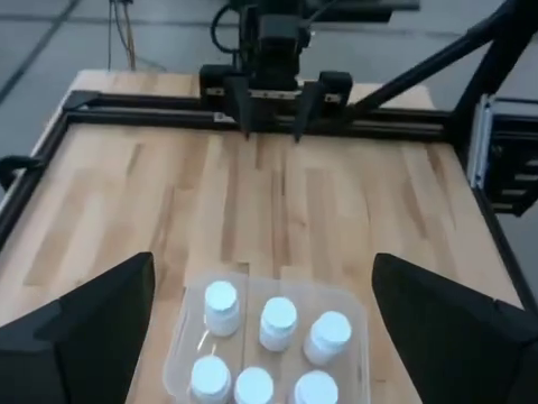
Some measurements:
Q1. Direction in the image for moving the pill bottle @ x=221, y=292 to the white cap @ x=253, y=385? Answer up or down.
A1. Down

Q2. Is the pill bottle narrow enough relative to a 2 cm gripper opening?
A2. No

